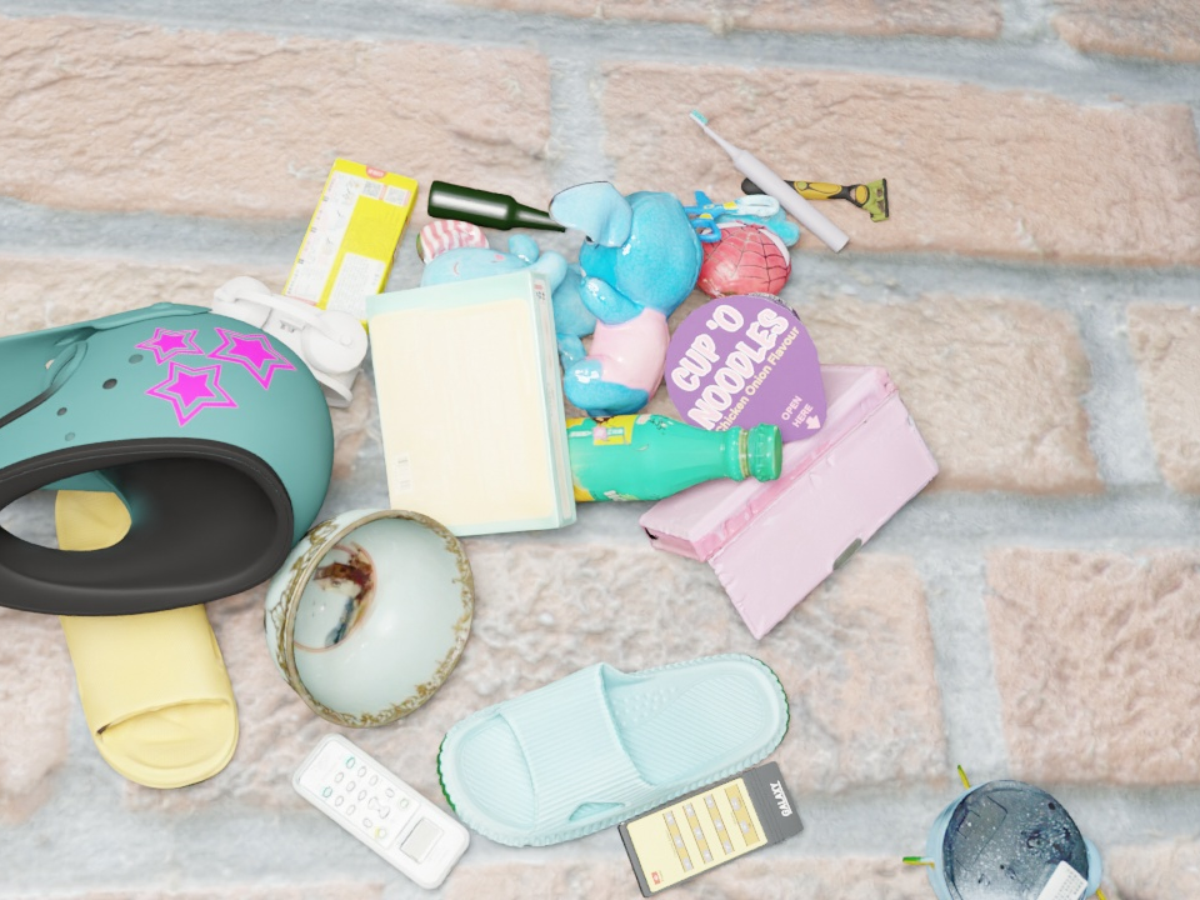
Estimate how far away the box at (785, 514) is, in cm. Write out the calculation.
Endpoints: (668, 552), (883, 369)
Real size ≈ 23.6 cm
Size in the image = √((883 − 668)² + (552 − 369)²) = 282 px
Focal length ≈ 1150 px
Depth = focal length × real size ÷ size in the image = 1150 × 23.6 ÷ 282 = 96.2 cm
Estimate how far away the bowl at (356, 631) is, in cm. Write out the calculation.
Endpoints: (368, 510), (368, 727)
Real size ≈ 15.9 cm
Size in the image = 727 − 510 = 217 px
Depth = focal length × real size ÷ size in the image = 1150 × 15.9 ÷ 217 = 84.3 cm
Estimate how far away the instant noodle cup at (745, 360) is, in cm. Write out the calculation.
Endpoints: (664, 368), (820, 368)
Real size ≈ 12.9 cm
Size in the image = 820 − 664 = 156 px
Depth = focal length × real size ÷ size in the image = 1150 × 12.9 ÷ 156 = 95.1 cm
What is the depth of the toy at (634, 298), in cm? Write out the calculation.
Endpoints: (608, 182), (626, 414)
Real size ≈ 18.5 cm
Size in the image = √((626 − 608)² + (414 − 182)²) = 233 px
Depth = focal length × real size ÷ size in the image = 1150 × 18.5 ÷ 233 = 91.3 cm
